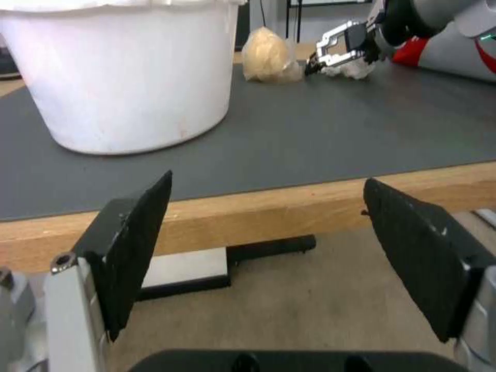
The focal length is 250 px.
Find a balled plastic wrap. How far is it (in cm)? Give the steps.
Pixel: (269, 57)
Endpoints: (242, 55), (295, 55)
Apparent size = 295 − 242 = 53 px
Physical size ≈ 8.8 cm
Depth = focal length × physical size / apparent size = 250 × 8.8 / 53 = 41.5 cm
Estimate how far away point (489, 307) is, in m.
0.070
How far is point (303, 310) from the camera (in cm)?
105.7
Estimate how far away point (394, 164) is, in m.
0.207
